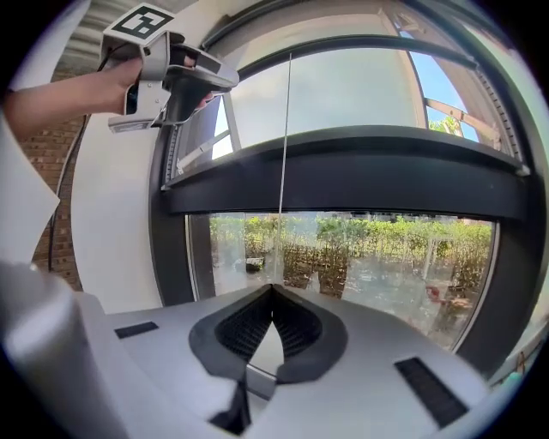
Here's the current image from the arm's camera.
How far from the camera would you say the spot at pixel x=349, y=111 is?
[1] 17.0cm
[2] 34.1cm
=> 2
Check the photo: how much farther is the spot at pixel x=158, y=207 than the spot at pixel x=279, y=190?
[1] 26.6cm
[2] 15.3cm
[3] 46.1cm
=> 2
Estimate, in the real 3D scene, the distance from the spot at pixel x=194, y=284 to the spot at pixel x=314, y=126.
[1] 40.5cm
[2] 74.9cm
[3] 21.9cm
=> 2
Checking: how far is the spot at pixel x=314, y=126 from my camera right now?
[1] 88.1cm
[2] 41.6cm
[3] 186.4cm
=> 2
